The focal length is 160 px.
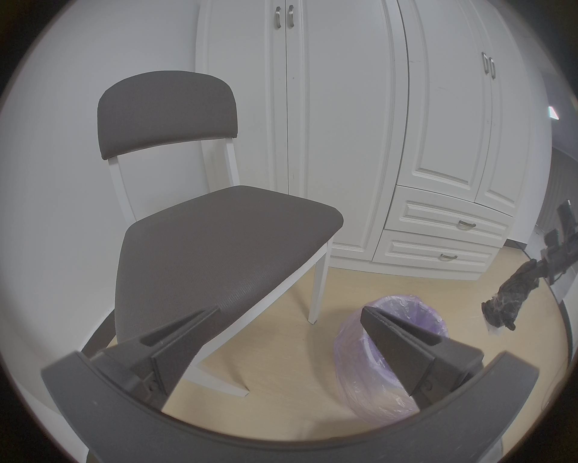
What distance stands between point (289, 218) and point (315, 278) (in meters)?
0.204

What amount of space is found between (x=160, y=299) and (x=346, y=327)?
1.277 feet

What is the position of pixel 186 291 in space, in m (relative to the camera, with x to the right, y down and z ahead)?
(-0.104, 0.061, 0.135)

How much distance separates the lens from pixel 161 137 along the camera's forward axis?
0.895 ft

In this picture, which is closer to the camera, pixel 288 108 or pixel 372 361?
pixel 372 361

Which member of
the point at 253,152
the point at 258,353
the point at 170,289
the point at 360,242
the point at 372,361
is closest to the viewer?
the point at 170,289

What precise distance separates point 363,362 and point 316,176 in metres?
0.559

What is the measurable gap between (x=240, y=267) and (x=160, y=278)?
0.099 metres

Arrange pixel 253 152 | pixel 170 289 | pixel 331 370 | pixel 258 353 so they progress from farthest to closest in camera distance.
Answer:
pixel 253 152 → pixel 258 353 → pixel 331 370 → pixel 170 289

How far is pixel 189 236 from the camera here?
8.83 inches

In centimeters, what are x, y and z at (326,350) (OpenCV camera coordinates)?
(12.5, 39.3, 43.1)

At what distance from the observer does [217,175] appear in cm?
64.8

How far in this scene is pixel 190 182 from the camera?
2.525 feet

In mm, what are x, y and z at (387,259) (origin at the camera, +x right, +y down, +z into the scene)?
(465, 134, 648)

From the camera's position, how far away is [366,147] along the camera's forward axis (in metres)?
0.447

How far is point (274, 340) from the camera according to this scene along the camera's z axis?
1.526 ft

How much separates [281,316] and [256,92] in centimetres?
82.8

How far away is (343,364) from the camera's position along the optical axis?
0.851 feet

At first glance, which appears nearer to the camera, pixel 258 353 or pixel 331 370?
pixel 331 370

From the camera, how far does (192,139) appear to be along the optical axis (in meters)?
0.342

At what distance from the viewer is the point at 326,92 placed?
1.266 ft

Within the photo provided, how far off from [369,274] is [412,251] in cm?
23.5
